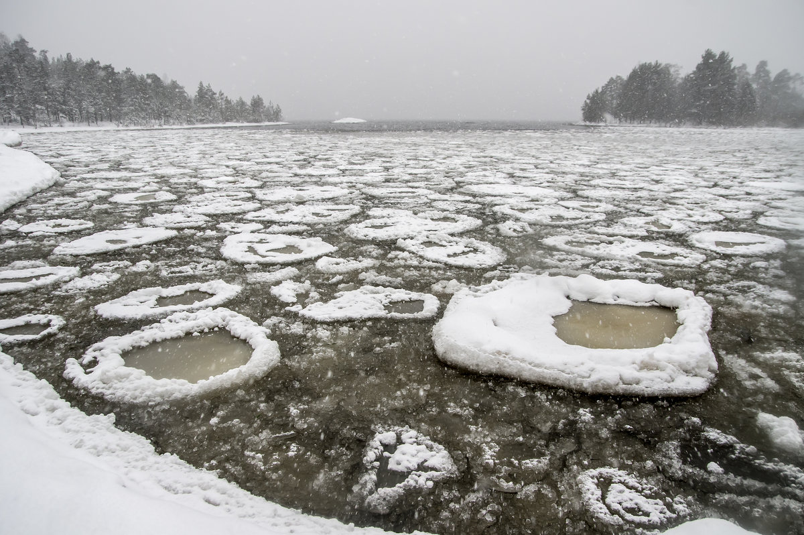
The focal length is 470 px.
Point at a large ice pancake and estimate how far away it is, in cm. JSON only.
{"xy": [555, 362], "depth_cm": 213.4}
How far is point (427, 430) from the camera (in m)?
1.825
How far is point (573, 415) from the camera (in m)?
1.903
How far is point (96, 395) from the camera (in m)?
1.959
